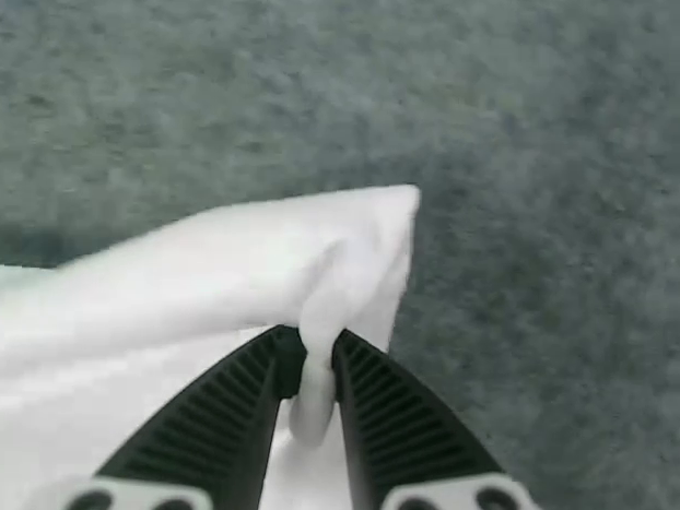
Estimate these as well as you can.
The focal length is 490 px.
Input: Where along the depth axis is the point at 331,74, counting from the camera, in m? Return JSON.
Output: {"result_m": 0.183}
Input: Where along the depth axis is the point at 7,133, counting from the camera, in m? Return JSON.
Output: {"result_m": 0.176}
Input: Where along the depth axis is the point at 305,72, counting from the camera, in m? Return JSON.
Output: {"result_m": 0.182}
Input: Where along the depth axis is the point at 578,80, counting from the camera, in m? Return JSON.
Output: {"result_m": 0.189}
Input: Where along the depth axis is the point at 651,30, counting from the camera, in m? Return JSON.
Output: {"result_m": 0.190}
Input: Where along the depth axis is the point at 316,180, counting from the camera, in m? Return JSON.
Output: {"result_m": 0.185}
